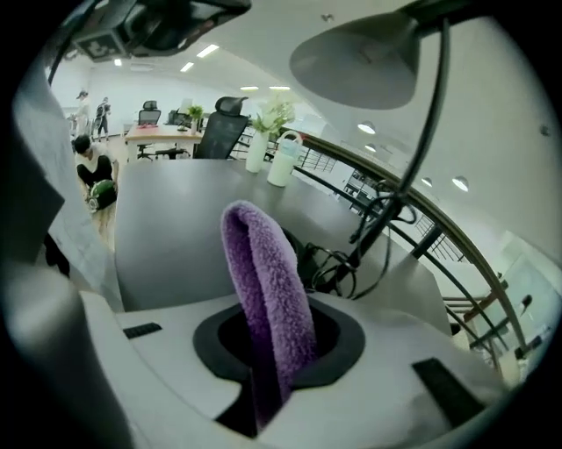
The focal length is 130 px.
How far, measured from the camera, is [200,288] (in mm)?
149

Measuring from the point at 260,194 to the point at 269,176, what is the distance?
14.8 cm

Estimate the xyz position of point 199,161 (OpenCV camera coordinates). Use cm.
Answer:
(-35.3, -25.8, 49.2)

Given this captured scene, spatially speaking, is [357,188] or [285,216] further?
[357,188]

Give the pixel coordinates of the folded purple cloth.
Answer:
(263, 272)

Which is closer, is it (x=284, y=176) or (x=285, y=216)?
(x=285, y=216)

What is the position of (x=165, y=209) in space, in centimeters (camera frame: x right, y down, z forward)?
(-24.5, -2.6, 22.7)

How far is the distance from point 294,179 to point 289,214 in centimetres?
38.7

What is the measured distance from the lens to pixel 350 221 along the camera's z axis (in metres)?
0.52

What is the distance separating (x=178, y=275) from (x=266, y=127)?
0.51 m

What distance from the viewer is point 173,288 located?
132 millimetres

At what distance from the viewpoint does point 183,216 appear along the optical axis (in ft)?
0.77

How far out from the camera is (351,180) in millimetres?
6542

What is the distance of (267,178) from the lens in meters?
0.57

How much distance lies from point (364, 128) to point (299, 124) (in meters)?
2.66

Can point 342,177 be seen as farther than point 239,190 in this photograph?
Yes

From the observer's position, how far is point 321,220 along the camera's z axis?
431 mm

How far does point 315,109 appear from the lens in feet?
10.12
